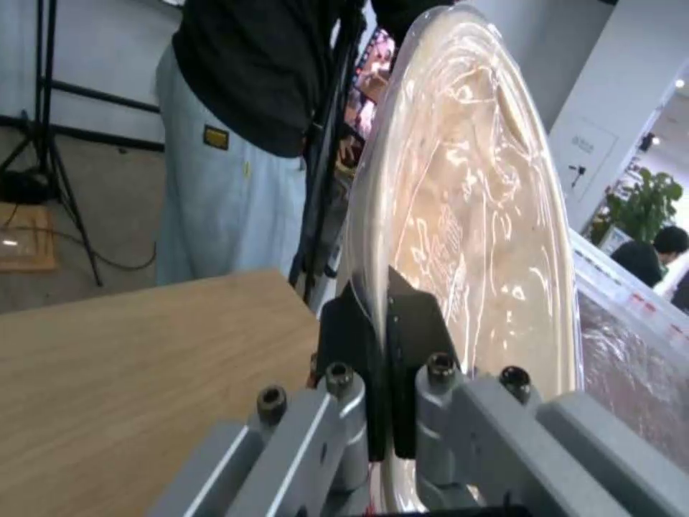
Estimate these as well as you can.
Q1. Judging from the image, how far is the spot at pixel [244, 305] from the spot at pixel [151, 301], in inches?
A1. 4.9

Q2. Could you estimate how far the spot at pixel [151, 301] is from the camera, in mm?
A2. 451

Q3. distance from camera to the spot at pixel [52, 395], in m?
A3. 0.327

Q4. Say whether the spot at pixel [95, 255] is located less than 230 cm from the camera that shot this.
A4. Yep.

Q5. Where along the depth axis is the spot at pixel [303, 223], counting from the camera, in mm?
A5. 912

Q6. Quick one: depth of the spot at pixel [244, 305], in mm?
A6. 525

